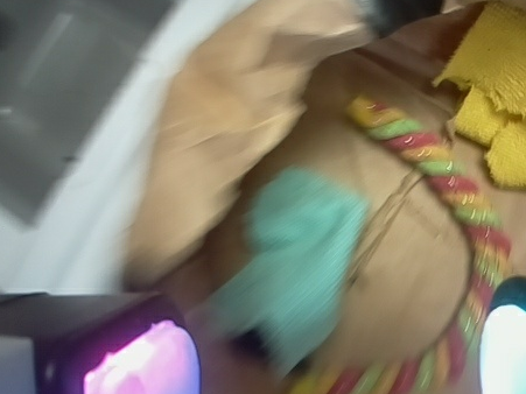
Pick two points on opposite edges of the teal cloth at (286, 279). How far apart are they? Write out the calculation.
Physical size ≈ 7.9 cm
Endpoints: (259, 339), (332, 181)
Apparent size = sqrt((332 - 259)^2 + (339 - 181)^2) = 174 px
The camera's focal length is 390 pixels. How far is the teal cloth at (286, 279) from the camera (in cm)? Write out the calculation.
Depth = focal length * physical size / apparent size = 390 * 7.9 / 174 = 17.7 cm
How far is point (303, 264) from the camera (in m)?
0.166
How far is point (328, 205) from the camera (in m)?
0.178
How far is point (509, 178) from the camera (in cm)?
20.3
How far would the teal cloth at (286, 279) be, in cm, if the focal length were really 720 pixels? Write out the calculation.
Depth = focal length * physical size / apparent size = 720 * 7.9 / 174 = 32.7 cm
